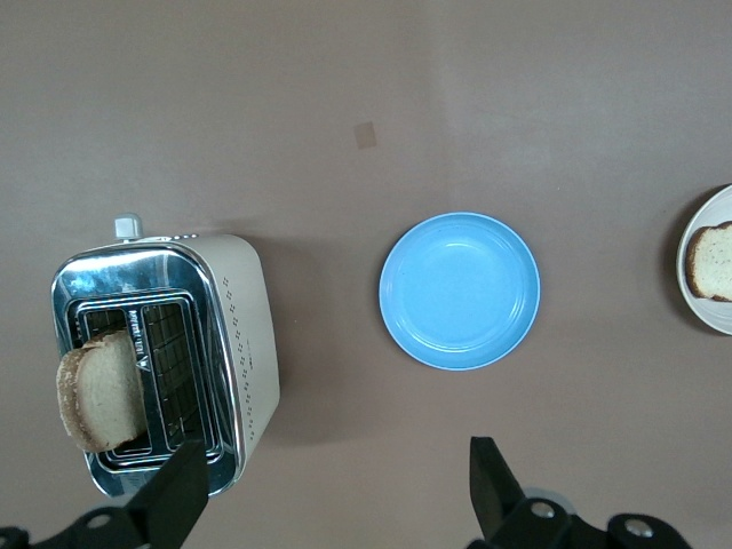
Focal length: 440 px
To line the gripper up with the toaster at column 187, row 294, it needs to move 150 mm to the left.
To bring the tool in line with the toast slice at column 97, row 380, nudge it left.
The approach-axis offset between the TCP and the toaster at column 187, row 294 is 227 mm.
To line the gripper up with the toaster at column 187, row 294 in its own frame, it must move 29 mm up.
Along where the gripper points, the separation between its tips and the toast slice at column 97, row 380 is 209 mm.
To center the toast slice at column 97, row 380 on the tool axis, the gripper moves 223 mm to the left and 43 mm down.
